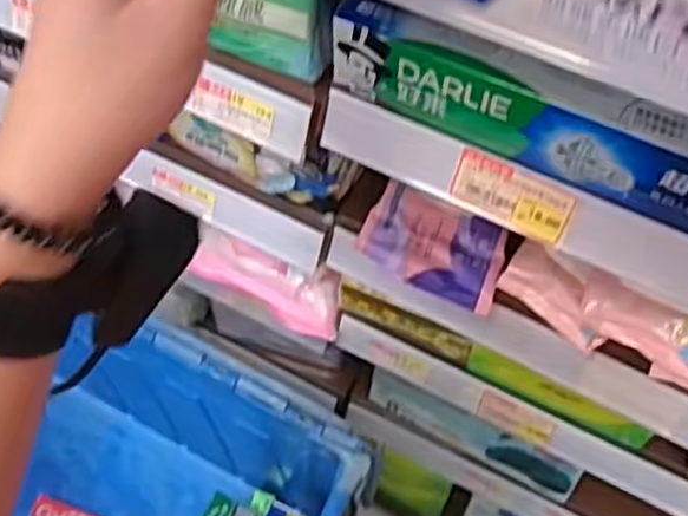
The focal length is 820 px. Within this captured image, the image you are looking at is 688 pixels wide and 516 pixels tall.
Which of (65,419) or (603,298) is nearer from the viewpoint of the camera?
(603,298)

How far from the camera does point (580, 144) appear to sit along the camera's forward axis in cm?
42.6

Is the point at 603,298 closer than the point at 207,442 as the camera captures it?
Yes

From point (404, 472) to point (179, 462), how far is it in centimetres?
30.4

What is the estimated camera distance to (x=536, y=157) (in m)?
0.445

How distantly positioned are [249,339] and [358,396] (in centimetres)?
16.3

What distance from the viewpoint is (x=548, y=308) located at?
0.584 metres

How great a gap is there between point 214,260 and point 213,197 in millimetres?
127

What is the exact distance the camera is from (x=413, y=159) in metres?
0.490

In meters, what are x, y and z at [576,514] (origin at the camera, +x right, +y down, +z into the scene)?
(0.274, 0.297, 0.985)

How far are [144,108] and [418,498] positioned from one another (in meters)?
1.008

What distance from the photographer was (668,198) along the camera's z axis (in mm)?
425

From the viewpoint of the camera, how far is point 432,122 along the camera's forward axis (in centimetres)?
46.4

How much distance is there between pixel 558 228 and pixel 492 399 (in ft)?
1.062

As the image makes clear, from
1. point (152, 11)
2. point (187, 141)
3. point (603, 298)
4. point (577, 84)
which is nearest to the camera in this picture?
point (152, 11)

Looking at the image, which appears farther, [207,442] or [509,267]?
[207,442]

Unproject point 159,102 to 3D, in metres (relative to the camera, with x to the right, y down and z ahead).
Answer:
(-0.061, -0.052, 0.267)

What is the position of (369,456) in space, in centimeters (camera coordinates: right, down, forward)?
(2.3, 16.9, 72.6)

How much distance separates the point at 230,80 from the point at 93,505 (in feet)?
2.349

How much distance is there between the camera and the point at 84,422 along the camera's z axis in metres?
1.074

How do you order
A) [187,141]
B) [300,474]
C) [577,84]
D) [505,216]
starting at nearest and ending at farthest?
[577,84]
[505,216]
[187,141]
[300,474]

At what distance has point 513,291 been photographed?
1.949ft

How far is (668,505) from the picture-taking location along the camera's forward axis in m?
0.855
